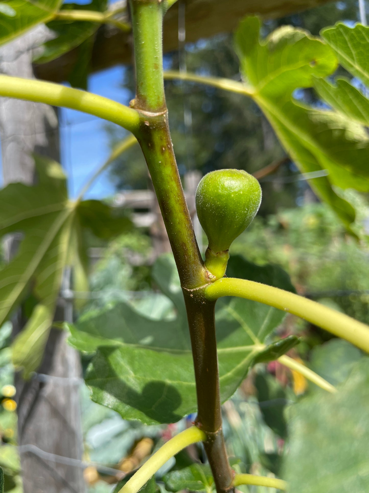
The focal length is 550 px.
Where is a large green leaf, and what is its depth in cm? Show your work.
Position in the image: (164, 348)
Edges: (87, 378), (292, 289)
Apparent span = sqrt((292 - 87)^2 + (378 - 289)^2) = 223 px
Real span ≈ 7.9 cm
Distance from the camera = focal length * real span / apparent span = 550 * 7.9 / 223 = 19.5 cm
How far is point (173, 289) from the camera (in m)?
0.24
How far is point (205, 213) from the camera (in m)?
0.13
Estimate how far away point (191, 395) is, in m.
0.17
